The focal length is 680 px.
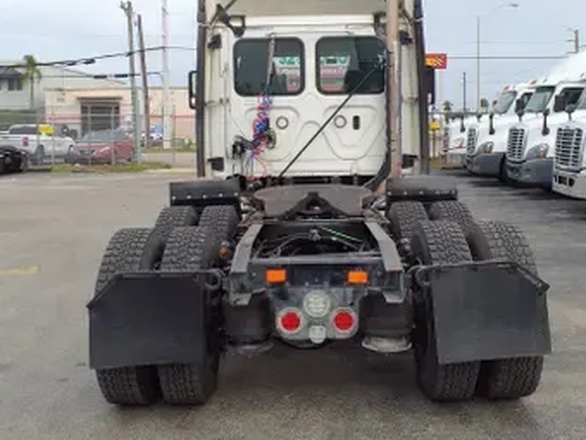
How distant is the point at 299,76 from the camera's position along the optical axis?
5.63m

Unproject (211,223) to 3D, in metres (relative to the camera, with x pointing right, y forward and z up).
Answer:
(-0.55, 4.63, -0.01)

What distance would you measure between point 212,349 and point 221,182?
1.56m

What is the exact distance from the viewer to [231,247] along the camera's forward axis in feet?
15.4

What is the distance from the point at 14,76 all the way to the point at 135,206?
1602cm

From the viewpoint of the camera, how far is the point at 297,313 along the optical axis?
12.6ft

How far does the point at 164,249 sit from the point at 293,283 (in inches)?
37.6

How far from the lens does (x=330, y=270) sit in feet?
12.5

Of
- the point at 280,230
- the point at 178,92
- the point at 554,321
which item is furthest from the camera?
the point at 178,92

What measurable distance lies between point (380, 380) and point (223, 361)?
47.1 inches

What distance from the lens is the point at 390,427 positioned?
389 centimetres

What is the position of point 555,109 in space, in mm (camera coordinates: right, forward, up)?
(5991, 15119, 2520)

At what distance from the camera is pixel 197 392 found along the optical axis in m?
4.13

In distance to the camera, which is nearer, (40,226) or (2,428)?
(2,428)

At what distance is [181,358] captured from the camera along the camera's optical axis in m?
3.89

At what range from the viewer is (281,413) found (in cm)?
415

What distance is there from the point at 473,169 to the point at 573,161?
23.5ft

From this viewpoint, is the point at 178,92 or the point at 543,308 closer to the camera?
the point at 543,308

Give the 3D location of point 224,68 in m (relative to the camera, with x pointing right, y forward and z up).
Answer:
(-0.58, 5.65, 1.29)

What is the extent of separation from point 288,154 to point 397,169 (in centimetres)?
98

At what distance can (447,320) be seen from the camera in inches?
147

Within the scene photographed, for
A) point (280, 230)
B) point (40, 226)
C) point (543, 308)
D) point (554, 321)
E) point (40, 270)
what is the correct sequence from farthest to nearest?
point (40, 226)
point (40, 270)
point (554, 321)
point (280, 230)
point (543, 308)

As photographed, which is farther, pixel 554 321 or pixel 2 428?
pixel 554 321
